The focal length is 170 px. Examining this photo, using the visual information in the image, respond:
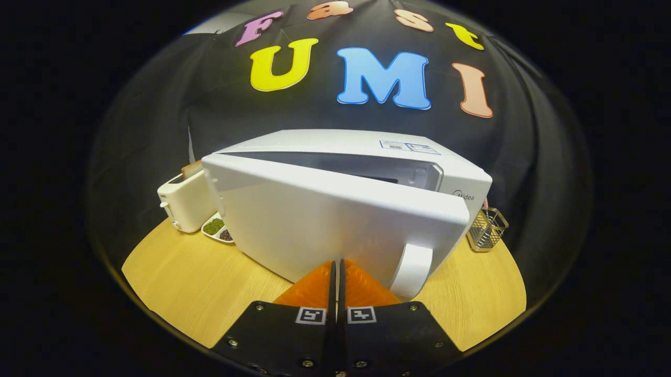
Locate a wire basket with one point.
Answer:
(486, 229)

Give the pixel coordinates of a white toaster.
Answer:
[183,201]

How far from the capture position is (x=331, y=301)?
0.082 m

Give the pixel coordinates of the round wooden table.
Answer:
(183, 283)

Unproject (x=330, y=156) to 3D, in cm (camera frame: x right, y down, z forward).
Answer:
(-1.0, -4.7, 17.6)

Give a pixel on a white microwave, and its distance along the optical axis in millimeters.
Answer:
(461, 180), 138 millimeters

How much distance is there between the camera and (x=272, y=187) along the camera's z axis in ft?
0.453

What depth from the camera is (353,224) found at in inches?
4.75

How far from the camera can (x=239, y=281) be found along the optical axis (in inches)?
9.75

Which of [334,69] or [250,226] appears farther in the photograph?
[334,69]

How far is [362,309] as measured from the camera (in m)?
0.067

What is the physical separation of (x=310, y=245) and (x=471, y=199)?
0.586 ft

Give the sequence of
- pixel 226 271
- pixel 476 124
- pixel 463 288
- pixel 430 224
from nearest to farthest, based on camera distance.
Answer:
pixel 430 224
pixel 463 288
pixel 226 271
pixel 476 124

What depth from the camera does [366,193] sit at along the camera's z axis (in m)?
0.108

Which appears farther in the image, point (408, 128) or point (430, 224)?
point (408, 128)

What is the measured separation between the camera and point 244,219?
0.656 ft

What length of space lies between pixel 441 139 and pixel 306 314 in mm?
672

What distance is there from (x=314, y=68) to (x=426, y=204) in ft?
2.251

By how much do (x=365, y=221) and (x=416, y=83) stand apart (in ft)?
2.076

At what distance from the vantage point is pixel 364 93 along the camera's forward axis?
19.77 inches

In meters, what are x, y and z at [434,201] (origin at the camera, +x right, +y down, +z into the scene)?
(0.061, 0.005, 0.099)
